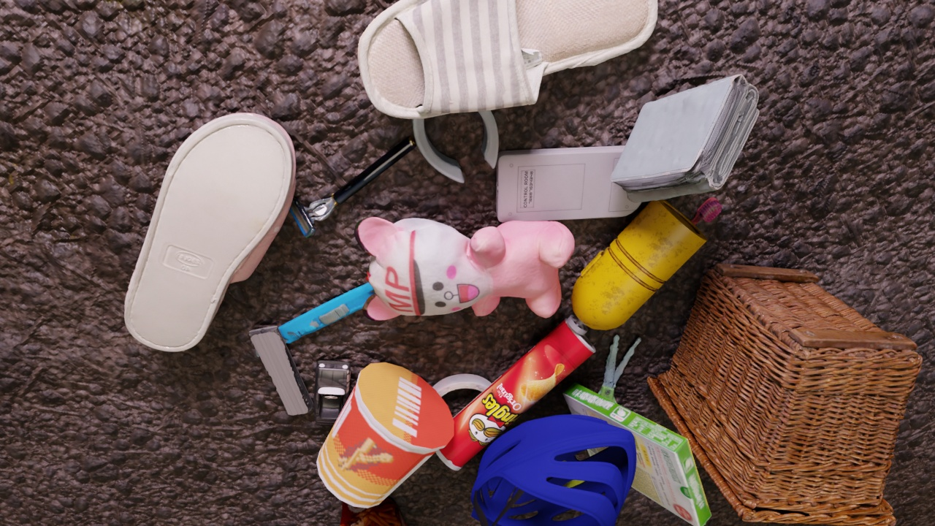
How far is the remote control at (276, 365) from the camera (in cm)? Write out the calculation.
Opposite edges: (261, 327), (301, 414)
Real size parallel to the image plane ≈ 10.9 cm
Size in the image = sqrt((301 - 261)^2 + (414 - 327)^2) = 96 px
Focal length ≈ 670 px
Depth = focal length * real size / size in the image = 670 * 10.9 / 96 = 76.1 cm
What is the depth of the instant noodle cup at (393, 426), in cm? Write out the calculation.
Opposite edges: (417, 374), (349, 505)
Real size parallel to the image plane ≈ 16.7 cm
Size in the image = sqrt((417 - 349)^2 + (505 - 374)^2) = 148 px
Depth = focal length * real size / size in the image = 670 * 16.7 / 148 = 75.6 cm
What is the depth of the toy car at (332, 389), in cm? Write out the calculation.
Opposite edges: (333, 360), (330, 425)
Real size parallel to the image plane ≈ 7.6 cm
Size in the image = sqrt((333 - 330)^2 + (425 - 360)^2) = 65 px
Depth = focal length * real size / size in the image = 670 * 7.6 / 65 = 78.3 cm
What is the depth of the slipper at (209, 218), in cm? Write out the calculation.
Opposite edges: (257, 113), (163, 351)
Real size parallel to the image plane ≈ 24.9 cm
Size in the image = sqrt((257 - 163)^2 + (351 - 113)^2) = 256 px
Depth = focal length * real size / size in the image = 670 * 24.9 / 256 = 65.2 cm
